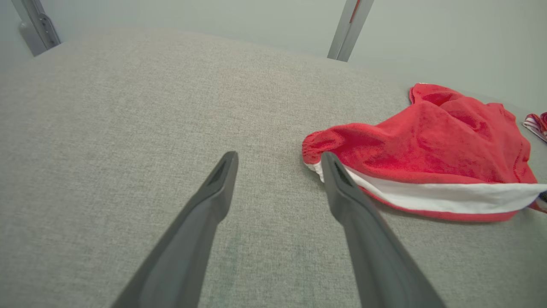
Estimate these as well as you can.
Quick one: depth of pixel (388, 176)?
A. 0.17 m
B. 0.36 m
A.
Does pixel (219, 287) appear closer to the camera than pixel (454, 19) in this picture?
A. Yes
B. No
A.
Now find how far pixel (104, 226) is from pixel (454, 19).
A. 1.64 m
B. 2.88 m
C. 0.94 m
C.
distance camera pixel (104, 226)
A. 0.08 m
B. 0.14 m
B.
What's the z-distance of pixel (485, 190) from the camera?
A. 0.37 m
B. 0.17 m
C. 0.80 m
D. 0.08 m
B.
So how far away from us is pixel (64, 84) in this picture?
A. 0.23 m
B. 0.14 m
A.
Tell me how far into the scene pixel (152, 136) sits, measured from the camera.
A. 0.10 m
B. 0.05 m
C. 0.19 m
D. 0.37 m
C.
